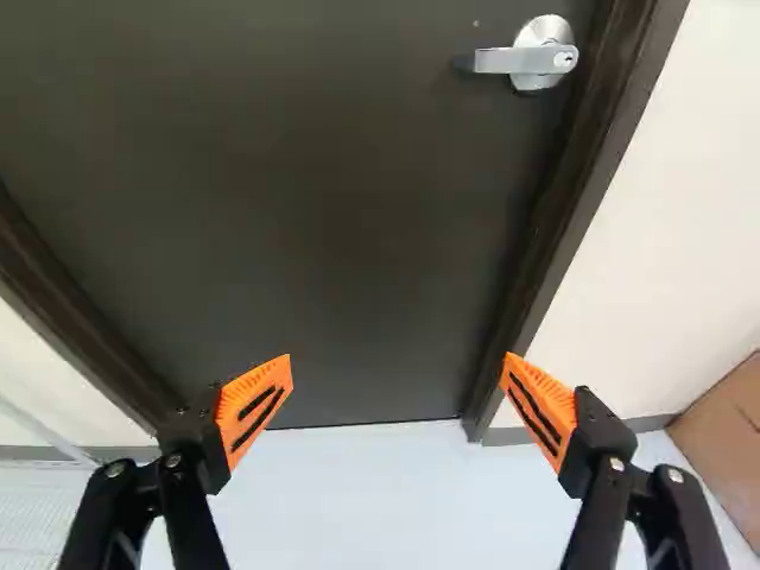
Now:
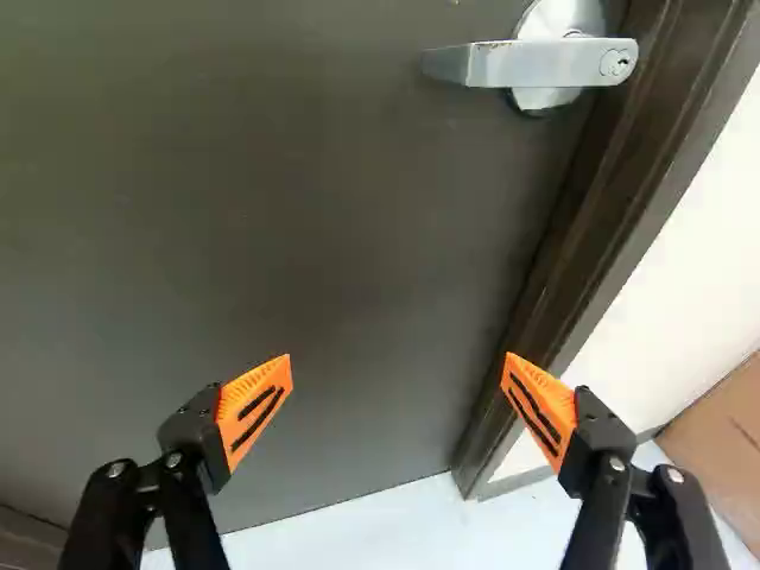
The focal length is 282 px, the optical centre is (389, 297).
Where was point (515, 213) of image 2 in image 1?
[517, 165]
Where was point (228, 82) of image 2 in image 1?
[348, 67]
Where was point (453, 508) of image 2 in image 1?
[458, 453]
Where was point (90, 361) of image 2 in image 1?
[232, 238]
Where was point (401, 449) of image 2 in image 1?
[419, 379]
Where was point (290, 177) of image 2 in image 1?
[371, 125]
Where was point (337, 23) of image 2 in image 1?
[409, 37]
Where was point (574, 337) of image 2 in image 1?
[555, 264]
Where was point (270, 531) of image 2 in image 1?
[305, 436]
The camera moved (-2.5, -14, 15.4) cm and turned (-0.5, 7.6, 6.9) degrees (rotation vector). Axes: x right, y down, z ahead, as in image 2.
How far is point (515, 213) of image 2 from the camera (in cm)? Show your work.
Same point in image 1: (517, 165)
Lens distortion: small
Without the rotation = (517, 165) rotated by (0.5, -7.6, -6.9) degrees = (459, 156)
Parallax in y = 156 - 213 = -57 px
Pixels from centre = 156 - 297 = -141 px
Depth = (focal length * move down - pixels from centre * move ahead) / parallax = (282 * (-14) - (-141) * 15.4) / (-57) = (-3948 - (-2171.4)) / (-57) = -1776.6 / (-57) = 31.2 cm
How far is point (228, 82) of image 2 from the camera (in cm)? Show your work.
Same point in image 1: (348, 67)
Lens distortion: small
Without the rotation = (348, 67) rotated by (0.5, -7.6, -6.9) degrees = (279, 64)
Parallax in x = 279 - 228 = 51 px
Pixels from centre = 279 - 389 = -110 px
Depth = (focal length * move right - pixels from centre * move ahead) / parallax = (282 * (-2.5) - (-110) * 15.4) / 51 = (-705 - (-1694)) / 51 = 989 / 51 = 19.4 cm
